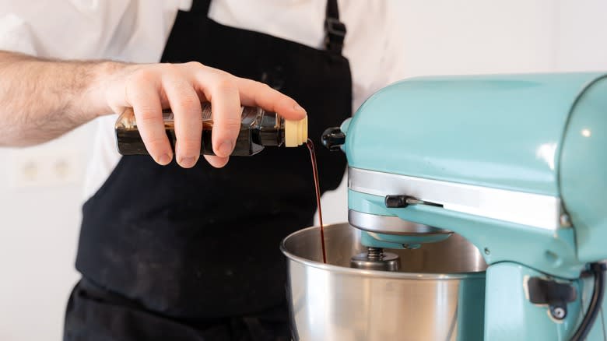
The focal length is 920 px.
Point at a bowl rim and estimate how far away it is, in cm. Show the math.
Position in the image: (370, 272)
Edges: (280, 249), (484, 277)
Apparent size = sqrt((484 - 280)^2 + (277 - 249)^2) = 206 px
Actual size: about 20.3 cm
Depth = focal length * actual size / apparent size = 920 * 20.3 / 206 = 90.7 cm
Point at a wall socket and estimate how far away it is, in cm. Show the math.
Position in the image: (45, 168)
Edges: (10, 170), (85, 166)
Apparent size = sqrt((85 - 10)^2 + (170 - 166)^2) = 75 px
Actual size: about 16.6 cm
Depth = focal length * actual size / apparent size = 920 * 16.6 / 75 = 203.6 cm
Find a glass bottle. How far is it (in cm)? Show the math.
Position in the image: (245, 142)
Edges: (116, 134), (306, 131)
Apparent size = sqrt((306 - 116)^2 + (134 - 131)^2) = 190 px
Actual size: about 19.9 cm
Depth = focal length * actual size / apparent size = 920 * 19.9 / 190 = 96.4 cm
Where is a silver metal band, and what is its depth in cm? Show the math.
Position in the image: (463, 197)
Edges: (348, 177), (559, 214)
Apparent size = sqrt((559 - 348)^2 + (214 - 177)^2) = 214 px
Actual size: about 20.1 cm
Depth = focal length * actual size / apparent size = 920 * 20.1 / 214 = 86.4 cm
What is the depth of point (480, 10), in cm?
240.1
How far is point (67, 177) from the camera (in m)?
2.078
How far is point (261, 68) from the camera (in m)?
1.371
